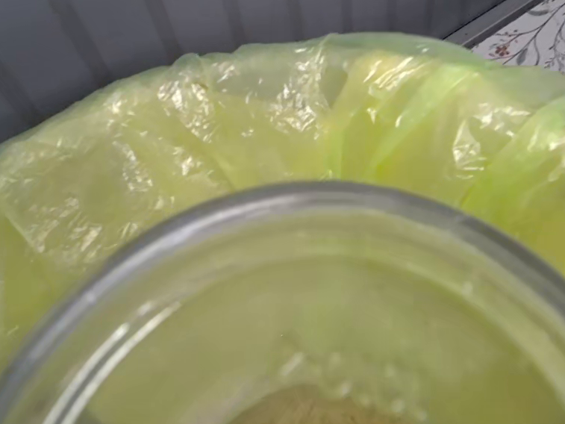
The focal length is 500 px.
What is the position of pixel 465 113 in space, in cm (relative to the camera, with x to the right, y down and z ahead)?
(6.1, -3.1, 15.9)

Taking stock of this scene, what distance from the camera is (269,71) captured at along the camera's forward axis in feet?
0.59

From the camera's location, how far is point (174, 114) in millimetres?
187

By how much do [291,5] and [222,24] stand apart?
6.7cm

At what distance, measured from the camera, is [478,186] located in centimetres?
16.1

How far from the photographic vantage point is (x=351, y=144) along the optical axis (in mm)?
180

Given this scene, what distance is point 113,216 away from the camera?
19.2cm

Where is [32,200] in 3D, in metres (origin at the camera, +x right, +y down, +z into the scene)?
(-0.085, -0.005, 0.180)

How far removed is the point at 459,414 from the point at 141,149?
14.3 cm

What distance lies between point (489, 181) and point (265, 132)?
80mm

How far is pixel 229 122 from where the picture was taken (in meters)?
0.19

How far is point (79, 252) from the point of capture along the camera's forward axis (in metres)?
0.19

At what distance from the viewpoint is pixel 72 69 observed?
1.198 feet

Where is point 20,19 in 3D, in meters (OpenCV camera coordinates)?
(-0.167, -0.117, 0.323)

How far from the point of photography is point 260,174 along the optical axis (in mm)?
192
